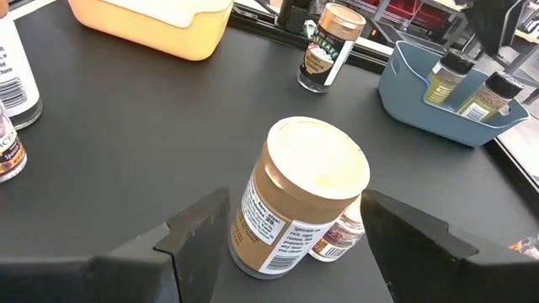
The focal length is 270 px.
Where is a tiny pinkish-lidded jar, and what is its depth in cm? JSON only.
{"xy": [338, 237], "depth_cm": 20.1}
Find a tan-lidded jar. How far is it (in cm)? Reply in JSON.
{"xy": [304, 198], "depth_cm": 12.8}
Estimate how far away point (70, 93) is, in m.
0.267
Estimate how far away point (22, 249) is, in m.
0.169
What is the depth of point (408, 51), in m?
0.463
